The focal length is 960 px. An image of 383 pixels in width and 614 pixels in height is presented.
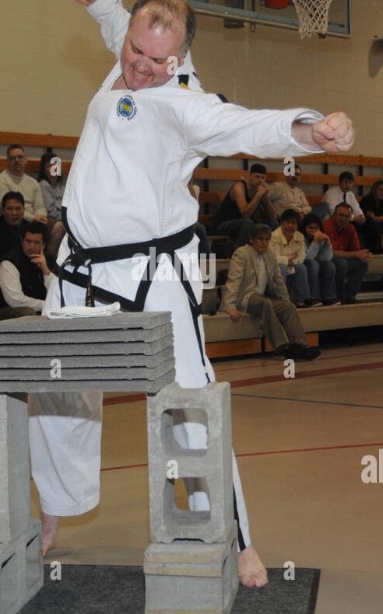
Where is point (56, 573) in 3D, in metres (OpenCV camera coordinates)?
(-0.39, 0.78, 2.80)

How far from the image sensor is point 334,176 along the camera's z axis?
12125 millimetres

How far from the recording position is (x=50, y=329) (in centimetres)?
239

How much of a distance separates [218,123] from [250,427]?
9.75 ft

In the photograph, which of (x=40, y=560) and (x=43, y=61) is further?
(x=43, y=61)

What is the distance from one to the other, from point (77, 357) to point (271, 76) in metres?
9.49

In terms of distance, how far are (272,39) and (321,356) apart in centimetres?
446

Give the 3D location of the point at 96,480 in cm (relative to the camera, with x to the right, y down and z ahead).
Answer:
(-29, 52, 289)

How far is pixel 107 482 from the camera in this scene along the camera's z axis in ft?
13.2

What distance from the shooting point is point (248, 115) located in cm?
232

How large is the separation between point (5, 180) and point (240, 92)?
3.83 meters

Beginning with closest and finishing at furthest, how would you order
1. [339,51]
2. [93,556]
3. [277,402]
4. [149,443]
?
[149,443] < [93,556] < [277,402] < [339,51]

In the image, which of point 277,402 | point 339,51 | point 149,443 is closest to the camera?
point 149,443

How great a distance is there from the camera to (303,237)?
30.3 ft

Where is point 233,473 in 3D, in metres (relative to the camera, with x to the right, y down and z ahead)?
(0.12, 0.46, 2.66)

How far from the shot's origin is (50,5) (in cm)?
931

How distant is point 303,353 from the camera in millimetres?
8387

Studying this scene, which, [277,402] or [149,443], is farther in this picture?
[277,402]

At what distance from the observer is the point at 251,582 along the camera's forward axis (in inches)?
105

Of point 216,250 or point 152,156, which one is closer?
point 152,156

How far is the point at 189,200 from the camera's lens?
8.99 feet

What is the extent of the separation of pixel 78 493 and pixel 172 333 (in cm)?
62

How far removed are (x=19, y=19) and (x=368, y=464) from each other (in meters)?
6.42
